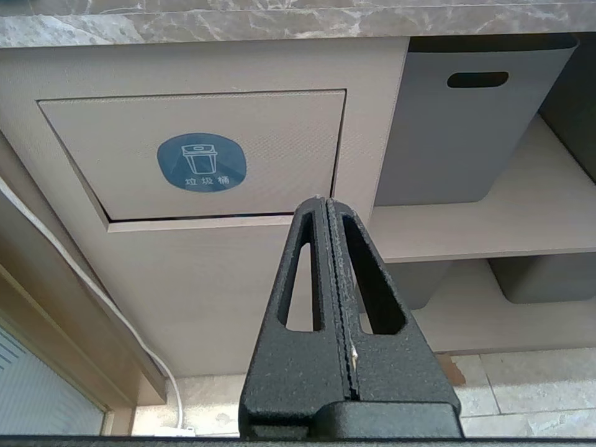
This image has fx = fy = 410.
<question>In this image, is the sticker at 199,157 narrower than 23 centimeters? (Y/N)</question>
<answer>Y</answer>
